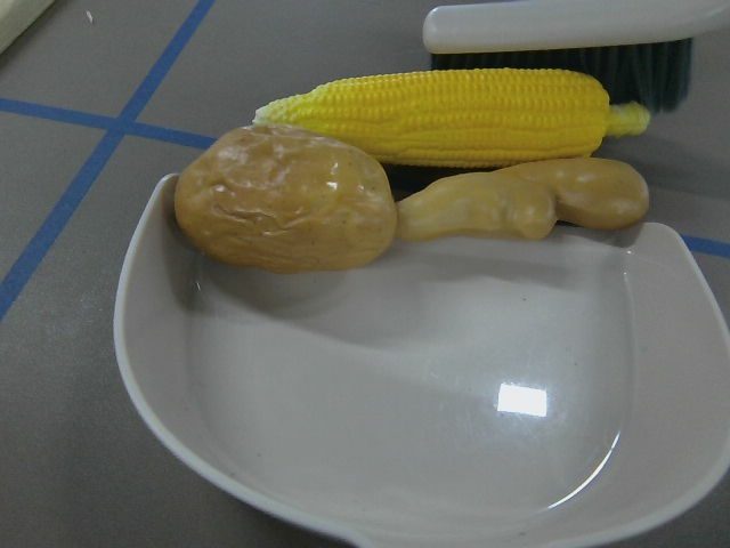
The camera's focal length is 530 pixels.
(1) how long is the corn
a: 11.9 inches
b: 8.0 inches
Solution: b: 8.0 inches
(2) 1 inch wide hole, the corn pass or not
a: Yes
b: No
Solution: b: No
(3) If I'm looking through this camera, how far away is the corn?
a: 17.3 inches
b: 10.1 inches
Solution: b: 10.1 inches
